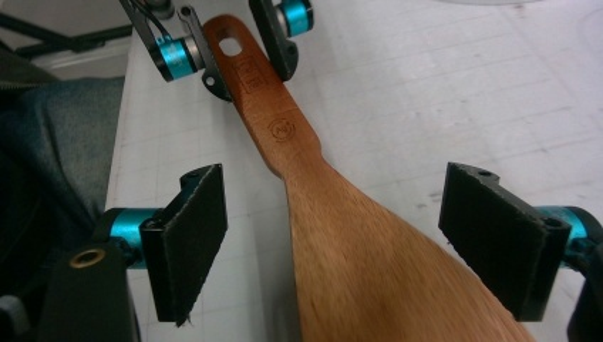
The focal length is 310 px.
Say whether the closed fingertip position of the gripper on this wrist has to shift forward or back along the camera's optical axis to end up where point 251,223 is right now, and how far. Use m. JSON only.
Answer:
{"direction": "forward", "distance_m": 0.033}

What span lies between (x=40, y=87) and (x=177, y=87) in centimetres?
21.0

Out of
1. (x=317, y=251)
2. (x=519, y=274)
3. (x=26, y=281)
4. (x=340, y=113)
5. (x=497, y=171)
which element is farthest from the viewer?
(x=26, y=281)

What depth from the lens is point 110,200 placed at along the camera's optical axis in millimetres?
162

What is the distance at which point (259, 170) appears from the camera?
15.9 cm

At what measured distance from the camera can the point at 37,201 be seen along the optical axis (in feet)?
0.790

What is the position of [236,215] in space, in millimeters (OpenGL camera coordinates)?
(-31, -22, -148)

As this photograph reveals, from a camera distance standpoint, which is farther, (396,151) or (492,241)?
(396,151)

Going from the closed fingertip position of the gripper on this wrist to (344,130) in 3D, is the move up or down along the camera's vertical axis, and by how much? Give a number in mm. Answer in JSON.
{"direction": "up", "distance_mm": 28}

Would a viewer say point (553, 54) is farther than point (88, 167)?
No

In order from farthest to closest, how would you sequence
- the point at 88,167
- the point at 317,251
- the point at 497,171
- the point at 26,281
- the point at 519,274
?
1. the point at 88,167
2. the point at 26,281
3. the point at 497,171
4. the point at 317,251
5. the point at 519,274

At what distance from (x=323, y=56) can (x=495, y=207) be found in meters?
0.146

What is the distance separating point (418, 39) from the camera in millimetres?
190

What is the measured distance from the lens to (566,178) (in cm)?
13.7

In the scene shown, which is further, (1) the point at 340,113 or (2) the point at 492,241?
(1) the point at 340,113

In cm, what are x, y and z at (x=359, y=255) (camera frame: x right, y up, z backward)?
(1.7, -2.5, -8.9)

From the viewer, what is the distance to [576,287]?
11.5 cm

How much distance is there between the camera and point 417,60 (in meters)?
0.182

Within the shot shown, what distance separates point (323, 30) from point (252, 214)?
133mm

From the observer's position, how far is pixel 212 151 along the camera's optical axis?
0.168 metres

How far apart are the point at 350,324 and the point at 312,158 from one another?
5.9 centimetres

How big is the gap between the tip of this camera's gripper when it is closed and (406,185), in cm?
5.2

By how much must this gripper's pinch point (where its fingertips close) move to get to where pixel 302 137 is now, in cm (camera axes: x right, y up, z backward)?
(-0.8, 2.0, -1.8)

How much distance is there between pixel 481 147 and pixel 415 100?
0.135 feet

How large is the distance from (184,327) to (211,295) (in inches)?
0.63

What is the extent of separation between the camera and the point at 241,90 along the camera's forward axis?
0.461ft

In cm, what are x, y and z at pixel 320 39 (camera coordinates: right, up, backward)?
(1.3, 8.5, -20.1)
